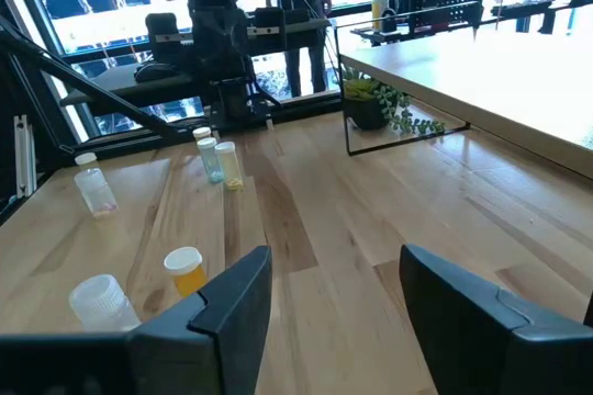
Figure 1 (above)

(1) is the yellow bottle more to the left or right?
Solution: left
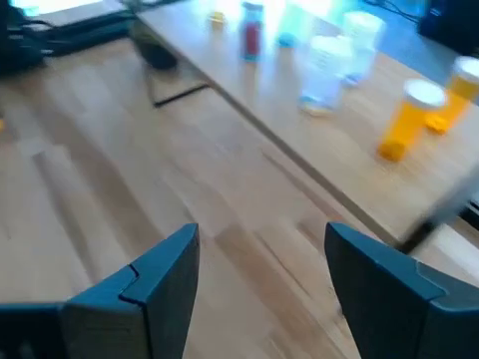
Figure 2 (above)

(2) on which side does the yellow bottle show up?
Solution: right
